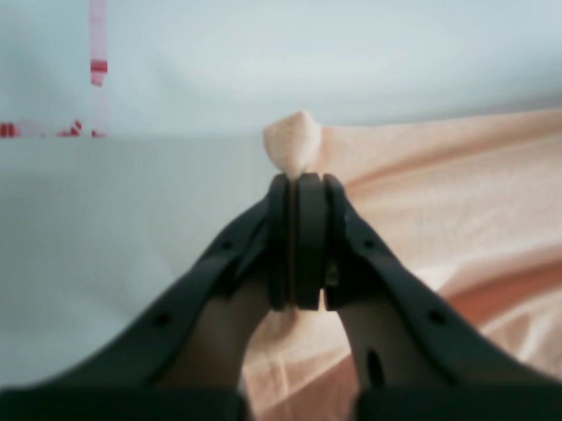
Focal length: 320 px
3D dist point (68, 57) to point (2, 37): 48mm
closer to camera (point (97, 82) vs point (182, 296)): Point (182, 296)
range to point (0, 286): 210mm
